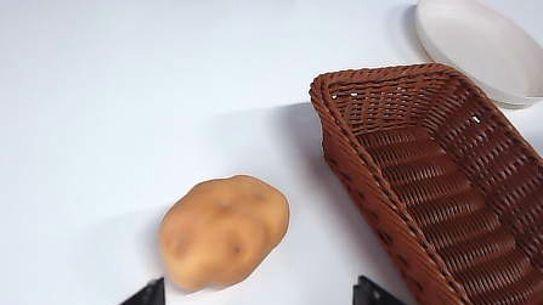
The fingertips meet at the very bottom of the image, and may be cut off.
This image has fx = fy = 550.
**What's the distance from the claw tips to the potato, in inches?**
7.8

